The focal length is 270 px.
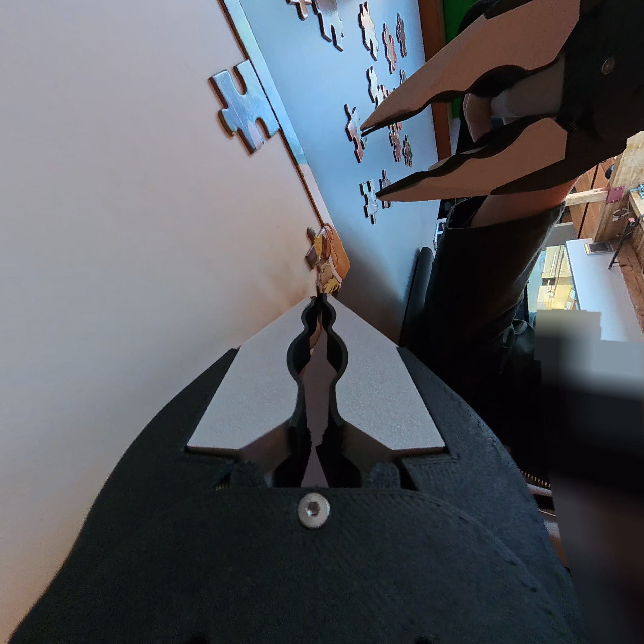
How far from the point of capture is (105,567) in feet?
0.143

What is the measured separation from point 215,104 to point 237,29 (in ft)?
0.144

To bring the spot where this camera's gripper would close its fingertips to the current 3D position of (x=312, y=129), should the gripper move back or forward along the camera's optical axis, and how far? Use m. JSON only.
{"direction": "forward", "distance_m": 0.029}

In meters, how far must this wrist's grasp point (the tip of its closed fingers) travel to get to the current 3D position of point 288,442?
0.094

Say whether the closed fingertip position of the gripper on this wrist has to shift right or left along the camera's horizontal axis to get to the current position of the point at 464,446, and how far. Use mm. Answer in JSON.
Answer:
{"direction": "right", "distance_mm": 34}

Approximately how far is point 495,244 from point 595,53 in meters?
0.143

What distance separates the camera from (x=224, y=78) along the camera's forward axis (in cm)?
12.1

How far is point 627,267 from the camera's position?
4.802 meters

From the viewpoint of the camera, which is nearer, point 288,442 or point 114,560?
point 114,560

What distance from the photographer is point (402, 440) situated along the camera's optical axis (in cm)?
6.6

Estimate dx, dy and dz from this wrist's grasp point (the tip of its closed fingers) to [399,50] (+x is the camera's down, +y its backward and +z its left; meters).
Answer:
(-0.342, -0.202, -0.103)

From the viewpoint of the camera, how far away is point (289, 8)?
0.534 ft

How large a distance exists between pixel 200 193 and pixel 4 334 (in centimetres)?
7.7

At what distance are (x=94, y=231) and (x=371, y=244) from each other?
23.3 centimetres

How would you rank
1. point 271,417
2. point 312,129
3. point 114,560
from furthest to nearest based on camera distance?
1. point 312,129
2. point 271,417
3. point 114,560

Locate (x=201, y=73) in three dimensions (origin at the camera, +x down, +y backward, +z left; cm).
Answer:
(-10.3, -11.2, 5.0)

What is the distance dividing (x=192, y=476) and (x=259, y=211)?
12.2 cm

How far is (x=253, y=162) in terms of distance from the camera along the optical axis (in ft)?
0.449

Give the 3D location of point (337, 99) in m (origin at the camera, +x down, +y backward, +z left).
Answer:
(-0.175, -0.213, -0.012)

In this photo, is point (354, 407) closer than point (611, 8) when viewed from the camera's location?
Yes

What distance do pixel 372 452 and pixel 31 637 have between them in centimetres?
6.3

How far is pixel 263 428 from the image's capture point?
0.226 feet

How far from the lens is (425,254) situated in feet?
1.467

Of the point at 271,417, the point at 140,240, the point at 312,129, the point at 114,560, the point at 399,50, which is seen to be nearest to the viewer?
the point at 114,560

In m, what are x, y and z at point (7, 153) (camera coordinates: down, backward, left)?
(-0.042, -0.067, 0.078)

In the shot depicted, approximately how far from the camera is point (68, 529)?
0.077 m

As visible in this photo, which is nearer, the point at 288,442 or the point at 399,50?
the point at 288,442
